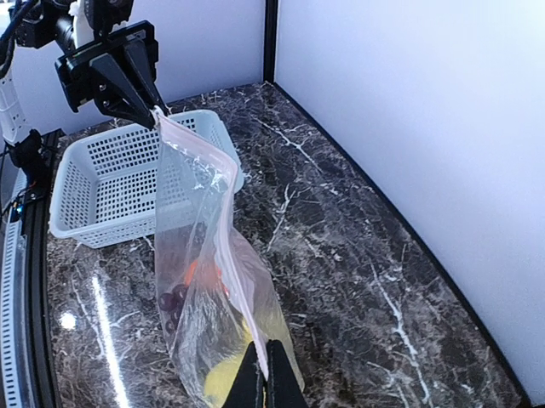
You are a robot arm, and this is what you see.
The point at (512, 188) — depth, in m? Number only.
0.33

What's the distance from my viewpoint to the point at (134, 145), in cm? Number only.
59

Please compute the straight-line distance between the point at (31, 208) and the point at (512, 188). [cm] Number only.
96

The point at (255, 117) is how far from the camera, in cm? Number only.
78

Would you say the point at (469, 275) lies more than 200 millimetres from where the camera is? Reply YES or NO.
YES

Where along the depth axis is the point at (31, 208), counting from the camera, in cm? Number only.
55

